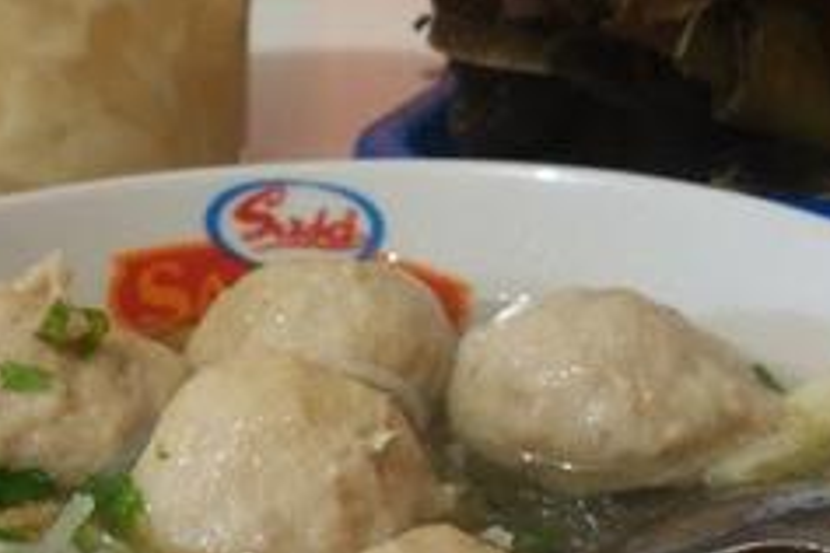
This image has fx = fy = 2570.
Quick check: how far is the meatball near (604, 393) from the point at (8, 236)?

The distance is about 10 cm.

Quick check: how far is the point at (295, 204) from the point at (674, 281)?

The distance is about 6 cm.

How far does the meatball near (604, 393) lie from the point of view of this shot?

Approximately 38 cm.

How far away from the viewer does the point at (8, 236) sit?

Estimated at 42 cm.

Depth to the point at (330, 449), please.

It's about 36 cm away.

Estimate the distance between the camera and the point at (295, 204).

42 cm, roughly.

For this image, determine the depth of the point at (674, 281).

Roughly 41 cm.

